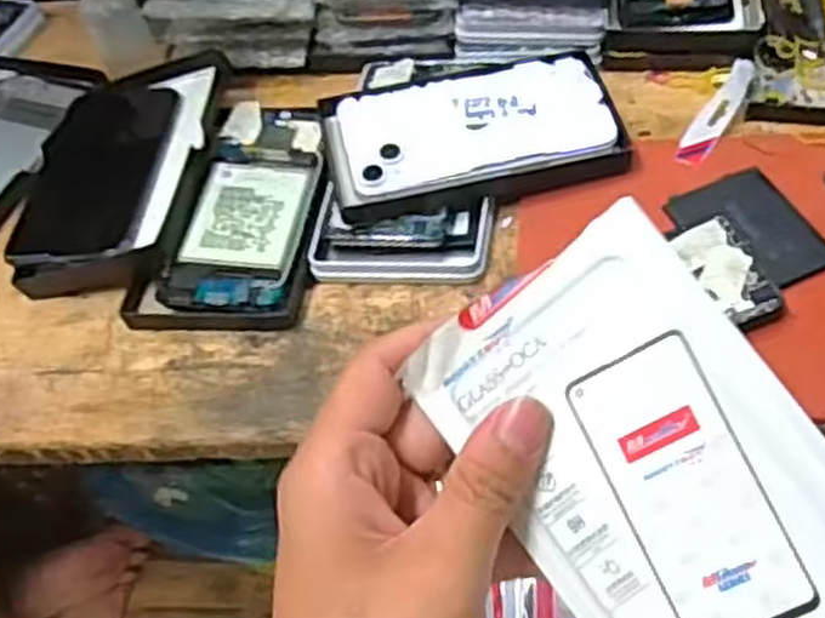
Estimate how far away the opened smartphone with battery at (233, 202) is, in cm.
55.4
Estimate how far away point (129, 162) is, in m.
0.564
